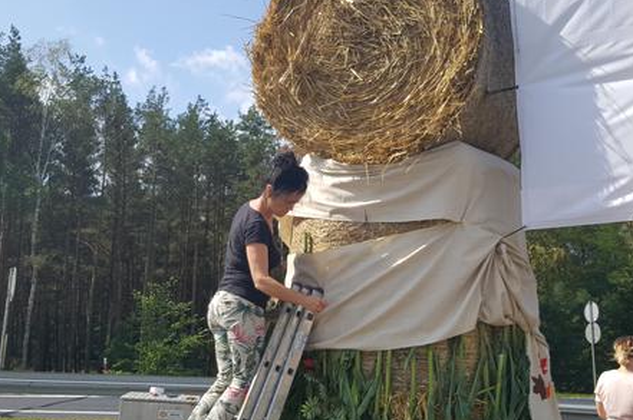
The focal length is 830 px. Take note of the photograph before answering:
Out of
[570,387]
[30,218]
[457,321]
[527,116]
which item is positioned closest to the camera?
[527,116]

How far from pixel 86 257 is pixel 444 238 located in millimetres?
39388

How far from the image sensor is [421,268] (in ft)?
11.9

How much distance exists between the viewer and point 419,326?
141 inches

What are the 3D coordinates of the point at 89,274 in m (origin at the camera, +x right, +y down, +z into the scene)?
(-11.25, 3.21, 41.14)

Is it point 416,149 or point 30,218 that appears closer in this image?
point 416,149

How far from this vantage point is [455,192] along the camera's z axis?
363 centimetres

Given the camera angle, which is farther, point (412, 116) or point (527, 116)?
point (412, 116)

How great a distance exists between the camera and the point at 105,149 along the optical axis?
3969 centimetres

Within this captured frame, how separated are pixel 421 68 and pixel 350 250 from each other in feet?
2.87

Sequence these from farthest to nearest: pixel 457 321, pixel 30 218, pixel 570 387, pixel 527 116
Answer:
pixel 30 218, pixel 570 387, pixel 457 321, pixel 527 116

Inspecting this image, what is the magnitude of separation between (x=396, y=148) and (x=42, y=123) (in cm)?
3603

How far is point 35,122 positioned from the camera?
37935 millimetres

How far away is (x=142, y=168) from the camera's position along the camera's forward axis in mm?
40411

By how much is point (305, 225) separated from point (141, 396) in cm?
280

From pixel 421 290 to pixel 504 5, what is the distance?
4.54ft

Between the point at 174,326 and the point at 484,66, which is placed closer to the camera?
the point at 484,66

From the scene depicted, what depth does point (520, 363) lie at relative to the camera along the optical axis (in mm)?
3623

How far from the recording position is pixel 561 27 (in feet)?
9.59

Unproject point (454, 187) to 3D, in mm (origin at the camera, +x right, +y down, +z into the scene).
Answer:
(601, -100, 3631)

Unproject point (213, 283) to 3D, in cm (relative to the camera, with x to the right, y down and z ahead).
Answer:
(-485, 343, 3892)

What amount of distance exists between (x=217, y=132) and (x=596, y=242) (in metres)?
17.9

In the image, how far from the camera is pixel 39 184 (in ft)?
118
